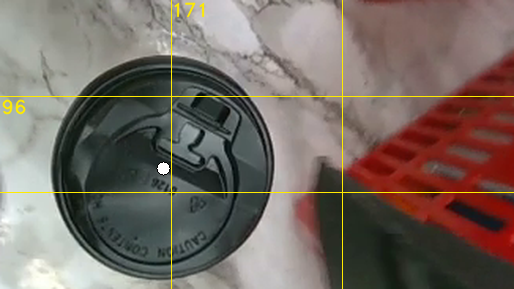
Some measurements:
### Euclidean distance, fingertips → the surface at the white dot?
About 9.0 cm

